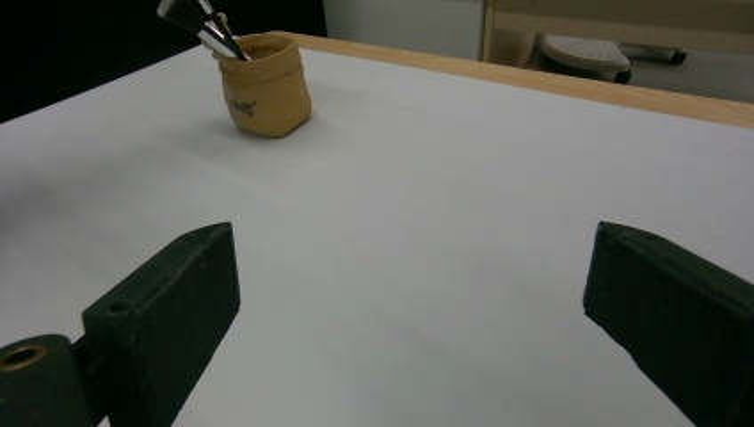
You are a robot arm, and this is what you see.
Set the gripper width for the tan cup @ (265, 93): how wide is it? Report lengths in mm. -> My estimate is 77 mm.
